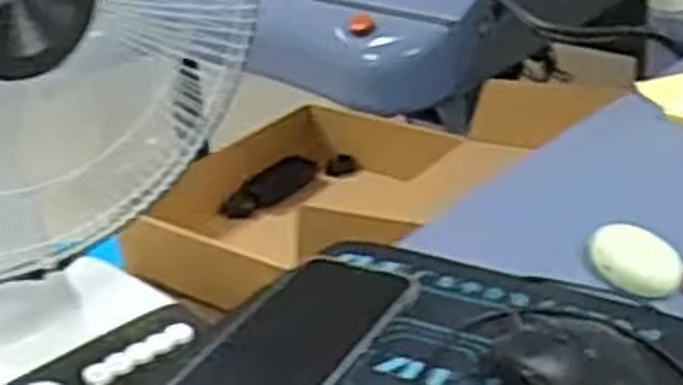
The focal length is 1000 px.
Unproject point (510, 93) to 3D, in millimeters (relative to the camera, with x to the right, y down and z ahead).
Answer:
(208, -121, 1217)

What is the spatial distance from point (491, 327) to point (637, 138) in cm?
27.5

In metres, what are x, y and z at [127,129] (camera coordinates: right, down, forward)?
(-0.188, -0.055, 0.907)

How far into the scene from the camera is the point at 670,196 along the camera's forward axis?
0.684 meters

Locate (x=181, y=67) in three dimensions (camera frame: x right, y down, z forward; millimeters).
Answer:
(-141, -110, 899)

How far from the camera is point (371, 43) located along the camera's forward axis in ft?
5.472

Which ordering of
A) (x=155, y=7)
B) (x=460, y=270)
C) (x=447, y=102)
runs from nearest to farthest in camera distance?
(x=460, y=270), (x=155, y=7), (x=447, y=102)

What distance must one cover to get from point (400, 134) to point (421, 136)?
0.105 ft

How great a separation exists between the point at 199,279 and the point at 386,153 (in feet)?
1.240

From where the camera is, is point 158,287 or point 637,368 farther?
point 158,287

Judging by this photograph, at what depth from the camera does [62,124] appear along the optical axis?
35.18 inches

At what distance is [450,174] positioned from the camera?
1.230m

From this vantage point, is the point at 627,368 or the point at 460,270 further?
the point at 460,270

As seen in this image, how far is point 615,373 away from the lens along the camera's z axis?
45.8cm

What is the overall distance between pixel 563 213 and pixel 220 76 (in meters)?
0.368

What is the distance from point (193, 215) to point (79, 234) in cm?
39.1

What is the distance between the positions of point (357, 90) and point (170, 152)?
784 millimetres

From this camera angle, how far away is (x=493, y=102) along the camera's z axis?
122.6cm

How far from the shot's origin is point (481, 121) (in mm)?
1241

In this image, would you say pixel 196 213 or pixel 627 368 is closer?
pixel 627 368

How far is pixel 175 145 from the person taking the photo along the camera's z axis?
36.30 inches

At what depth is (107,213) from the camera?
36.29 inches

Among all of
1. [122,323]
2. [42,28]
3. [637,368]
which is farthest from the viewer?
[122,323]
